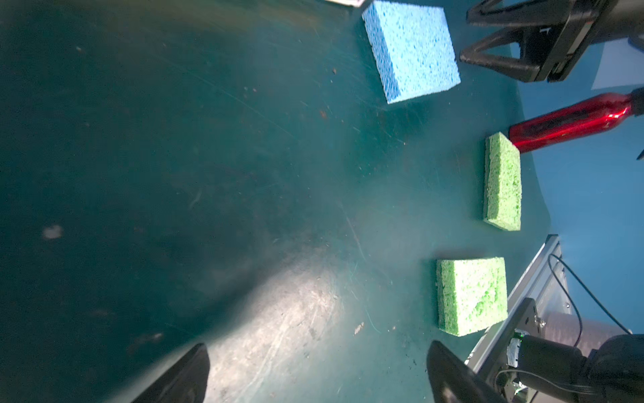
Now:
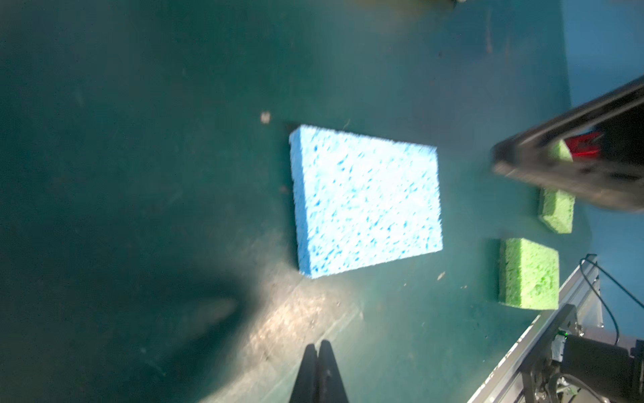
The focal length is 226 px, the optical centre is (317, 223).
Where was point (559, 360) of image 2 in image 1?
[515, 365]
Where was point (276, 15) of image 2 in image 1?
[57, 96]
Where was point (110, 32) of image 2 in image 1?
out of view
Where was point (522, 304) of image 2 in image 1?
[460, 332]
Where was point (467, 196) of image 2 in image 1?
[387, 229]
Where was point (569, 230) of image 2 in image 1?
[517, 227]
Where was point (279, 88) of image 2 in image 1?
[76, 189]
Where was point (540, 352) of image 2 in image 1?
[495, 359]
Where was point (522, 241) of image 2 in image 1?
[456, 263]
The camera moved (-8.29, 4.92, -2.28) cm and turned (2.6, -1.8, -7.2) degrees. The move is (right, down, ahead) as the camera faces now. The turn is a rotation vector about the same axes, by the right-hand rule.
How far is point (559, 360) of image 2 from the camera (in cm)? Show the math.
Match in image 1: (515, 365)
Lens distortion: small, but non-square pixels can throw off triangulation
Depth by eye ≈ 30.9 cm
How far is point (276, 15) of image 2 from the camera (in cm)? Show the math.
Match in image 1: (57, 96)
Lens distortion: small, but non-square pixels can throw off triangulation
Depth by eye ≈ 13.2 cm
